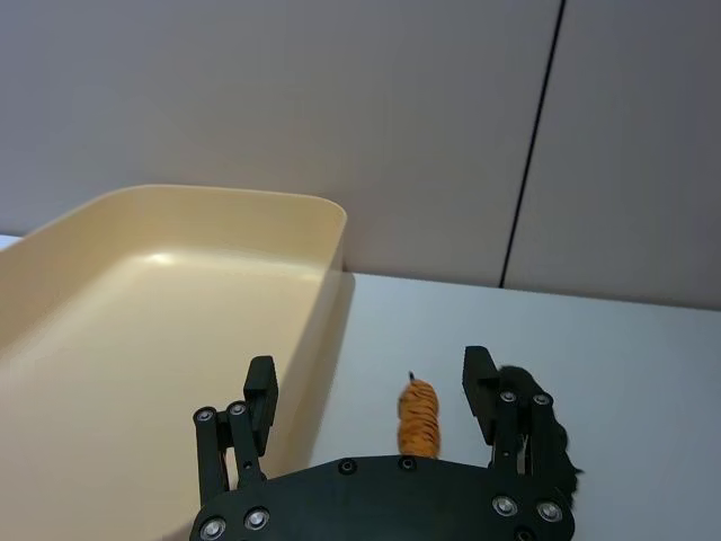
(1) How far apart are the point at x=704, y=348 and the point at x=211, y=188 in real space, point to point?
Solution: 0.484m.
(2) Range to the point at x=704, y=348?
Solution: 0.391m.
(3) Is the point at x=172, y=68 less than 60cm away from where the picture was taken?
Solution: Yes.
